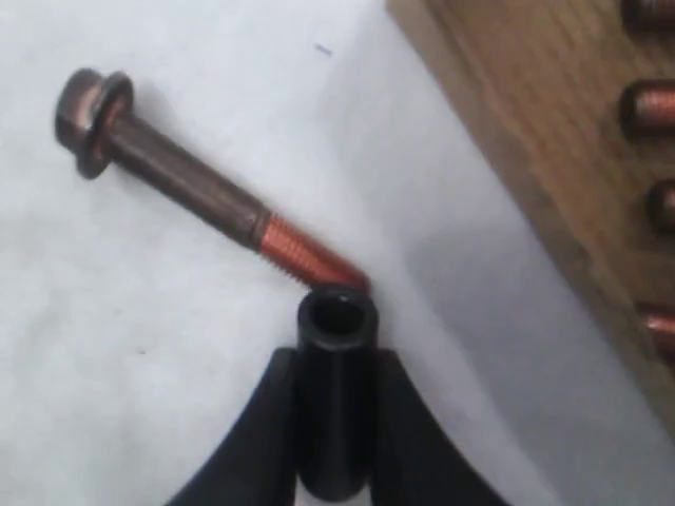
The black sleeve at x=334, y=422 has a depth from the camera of 9.9 cm.
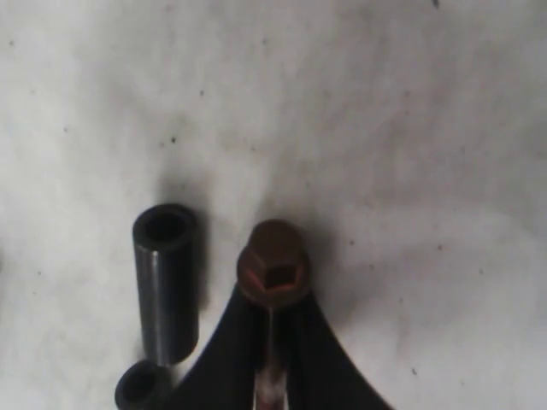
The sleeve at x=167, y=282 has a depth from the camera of 9.3 cm.
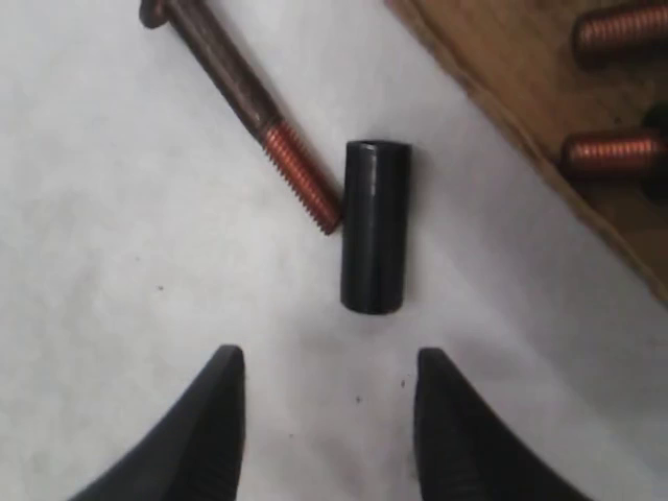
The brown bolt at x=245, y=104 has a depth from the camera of 13.2 cm.
